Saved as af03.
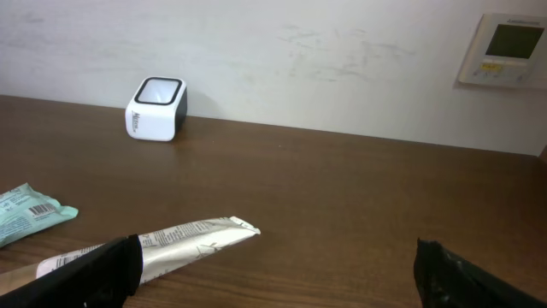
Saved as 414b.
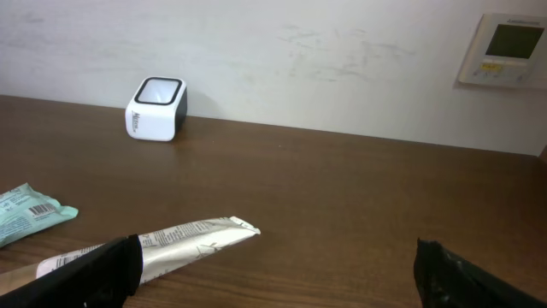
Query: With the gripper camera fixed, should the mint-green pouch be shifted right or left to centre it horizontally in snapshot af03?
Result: right
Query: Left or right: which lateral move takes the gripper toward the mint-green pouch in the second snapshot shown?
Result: left
